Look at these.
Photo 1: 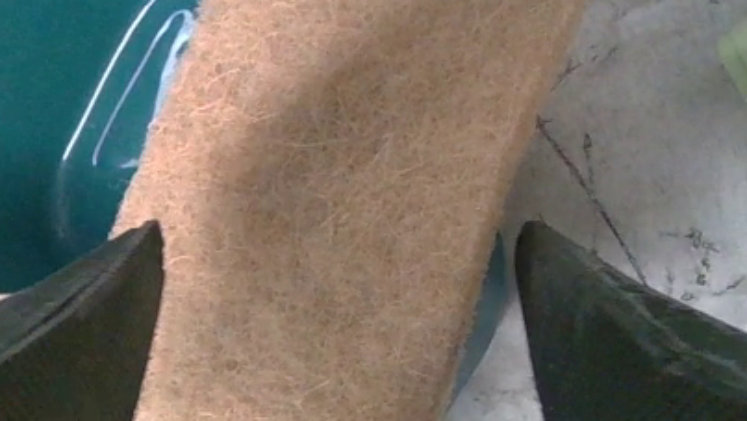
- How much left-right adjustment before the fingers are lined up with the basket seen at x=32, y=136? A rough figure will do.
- 140 millimeters left
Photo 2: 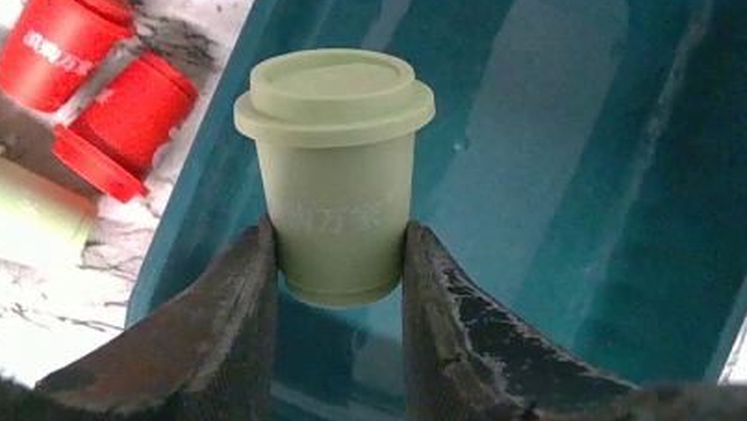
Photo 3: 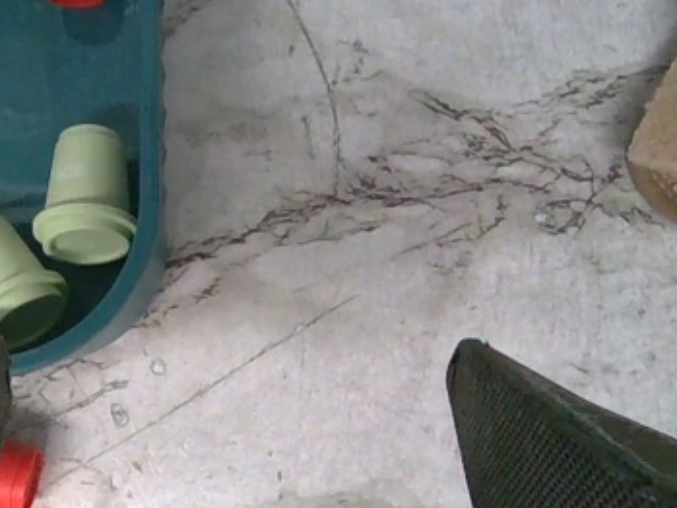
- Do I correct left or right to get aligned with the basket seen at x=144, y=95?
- left
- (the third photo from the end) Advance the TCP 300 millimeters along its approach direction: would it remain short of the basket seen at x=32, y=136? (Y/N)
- N
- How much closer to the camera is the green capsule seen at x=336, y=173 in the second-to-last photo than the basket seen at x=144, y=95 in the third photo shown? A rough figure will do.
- 102 millimeters
